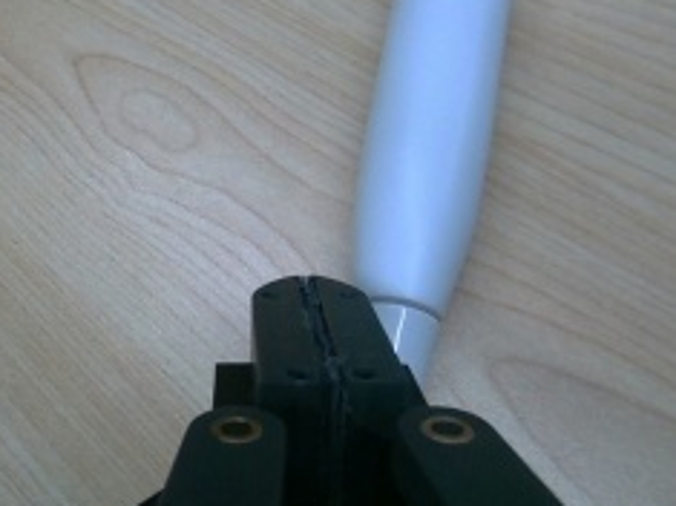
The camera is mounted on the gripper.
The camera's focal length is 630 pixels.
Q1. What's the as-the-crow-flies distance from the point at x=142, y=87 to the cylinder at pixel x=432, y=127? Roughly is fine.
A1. Approximately 0.07 m.

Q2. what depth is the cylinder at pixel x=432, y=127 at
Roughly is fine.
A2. Approximately 0.13 m.

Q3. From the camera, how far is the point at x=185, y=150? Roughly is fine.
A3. Approximately 0.15 m.

